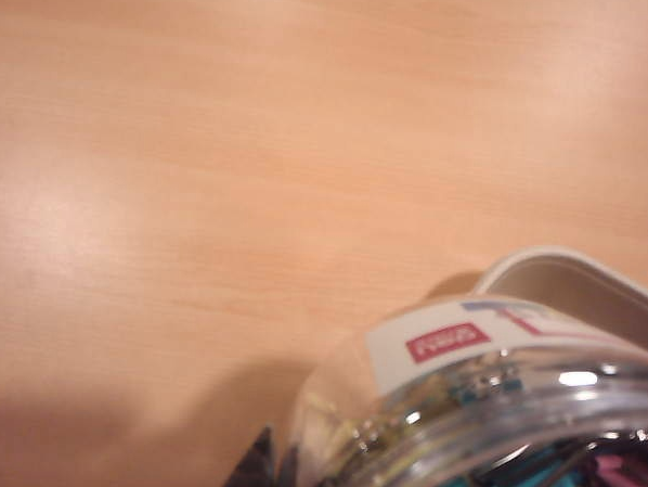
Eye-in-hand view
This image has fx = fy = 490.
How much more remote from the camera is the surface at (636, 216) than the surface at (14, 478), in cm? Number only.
6.0

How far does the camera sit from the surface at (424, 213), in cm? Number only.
28.5

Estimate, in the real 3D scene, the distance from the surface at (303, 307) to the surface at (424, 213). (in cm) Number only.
8.9

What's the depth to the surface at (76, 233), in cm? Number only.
27.1

